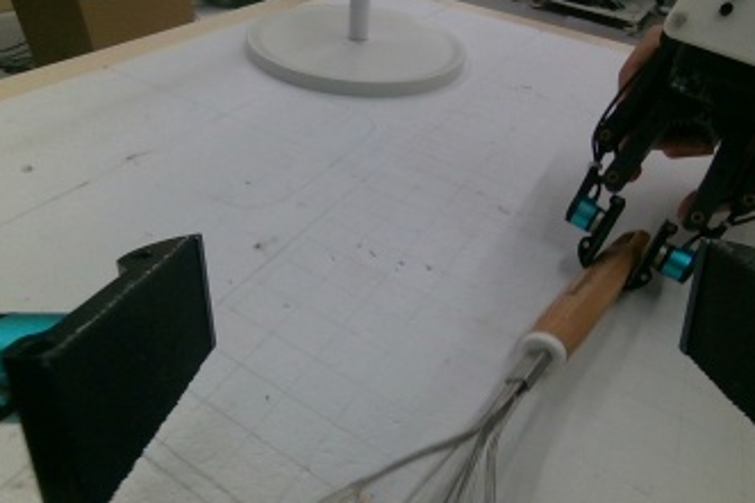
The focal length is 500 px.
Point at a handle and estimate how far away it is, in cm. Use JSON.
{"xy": [567, 322], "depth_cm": 21.4}
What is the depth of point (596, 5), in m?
2.986
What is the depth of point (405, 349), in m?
0.219
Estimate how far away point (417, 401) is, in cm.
19.9
